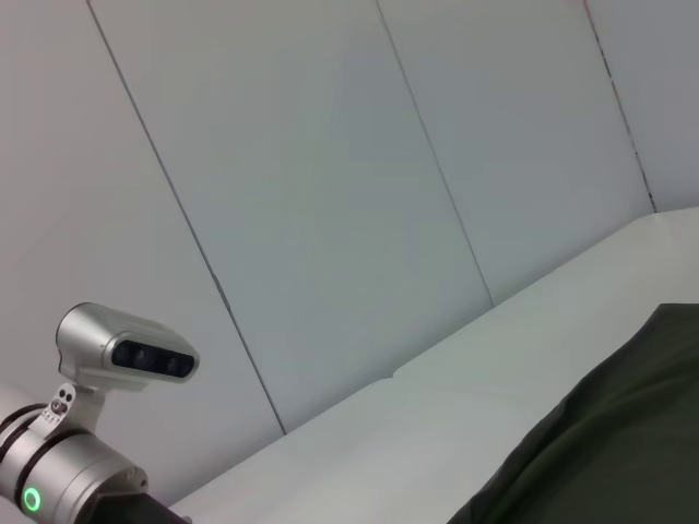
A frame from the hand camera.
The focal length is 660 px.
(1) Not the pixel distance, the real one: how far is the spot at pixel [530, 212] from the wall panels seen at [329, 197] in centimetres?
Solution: 36.1 cm
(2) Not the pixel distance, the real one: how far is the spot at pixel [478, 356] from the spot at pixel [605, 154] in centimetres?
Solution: 51.1 cm
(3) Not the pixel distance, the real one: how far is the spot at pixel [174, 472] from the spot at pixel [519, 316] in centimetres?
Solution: 50.8 cm
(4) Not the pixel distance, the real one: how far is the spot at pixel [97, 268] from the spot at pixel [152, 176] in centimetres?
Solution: 13.0 cm
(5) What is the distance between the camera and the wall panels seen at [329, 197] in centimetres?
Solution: 93.4 cm
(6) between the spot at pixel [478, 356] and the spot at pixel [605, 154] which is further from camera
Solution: the spot at pixel [605, 154]
